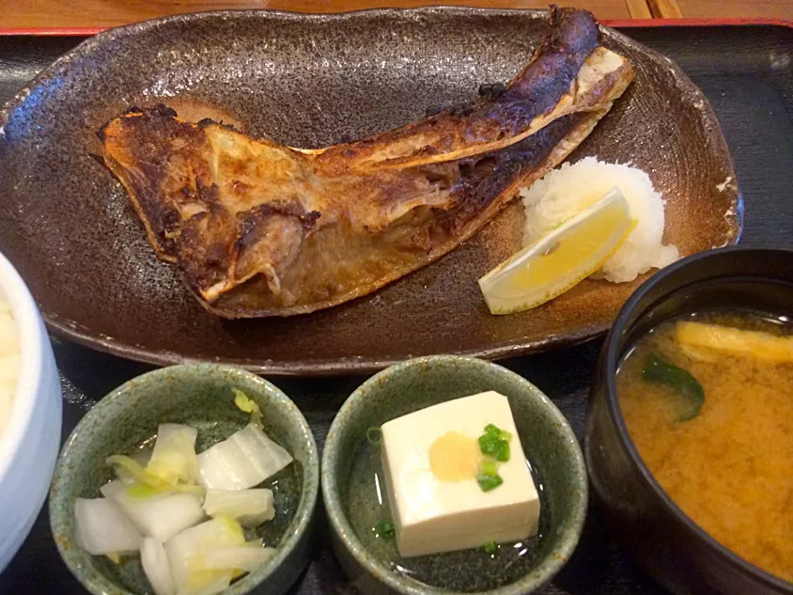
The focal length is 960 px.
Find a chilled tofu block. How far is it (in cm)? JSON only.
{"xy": [452, 478], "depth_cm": 27.3}
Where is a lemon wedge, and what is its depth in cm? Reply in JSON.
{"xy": [558, 258], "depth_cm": 34.9}
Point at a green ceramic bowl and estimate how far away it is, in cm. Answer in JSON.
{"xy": [537, 447], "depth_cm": 29.5}
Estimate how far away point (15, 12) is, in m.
0.488
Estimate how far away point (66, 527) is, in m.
0.268
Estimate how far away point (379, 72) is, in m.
0.423
